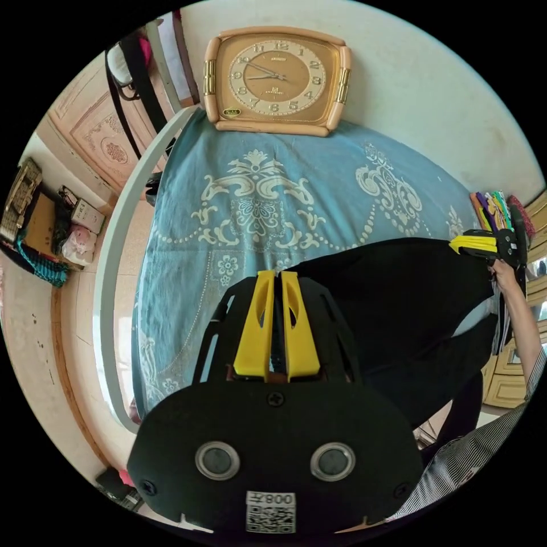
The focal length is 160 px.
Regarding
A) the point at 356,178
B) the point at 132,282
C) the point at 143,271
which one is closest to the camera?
the point at 143,271

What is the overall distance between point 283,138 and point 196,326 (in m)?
0.58

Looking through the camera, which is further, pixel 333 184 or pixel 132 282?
pixel 132 282

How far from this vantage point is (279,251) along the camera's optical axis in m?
0.33

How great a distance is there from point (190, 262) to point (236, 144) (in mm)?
382

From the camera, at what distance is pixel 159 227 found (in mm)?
318

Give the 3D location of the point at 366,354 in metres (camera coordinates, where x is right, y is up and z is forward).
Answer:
(0.182, -0.152, 0.265)

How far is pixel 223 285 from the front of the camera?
0.31m

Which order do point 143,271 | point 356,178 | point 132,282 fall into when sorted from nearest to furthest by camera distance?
1. point 143,271
2. point 356,178
3. point 132,282

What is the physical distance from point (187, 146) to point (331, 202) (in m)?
0.47

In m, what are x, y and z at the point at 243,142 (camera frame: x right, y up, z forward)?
(-0.096, 0.414, 0.381)

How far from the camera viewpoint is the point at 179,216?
32.5cm

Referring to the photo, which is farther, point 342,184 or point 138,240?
point 138,240

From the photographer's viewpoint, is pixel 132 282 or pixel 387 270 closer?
pixel 387 270

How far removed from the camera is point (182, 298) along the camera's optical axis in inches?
11.62

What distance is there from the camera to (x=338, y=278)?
0.29m

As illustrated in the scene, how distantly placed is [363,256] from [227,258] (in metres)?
0.29

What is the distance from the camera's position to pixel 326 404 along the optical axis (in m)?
0.04

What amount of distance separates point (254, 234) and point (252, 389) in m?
0.30

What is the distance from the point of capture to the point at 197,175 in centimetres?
34.5

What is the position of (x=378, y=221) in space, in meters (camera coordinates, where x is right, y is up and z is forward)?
(0.274, 0.149, 0.359)

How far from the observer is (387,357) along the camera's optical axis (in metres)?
0.27

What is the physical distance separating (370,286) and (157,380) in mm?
504
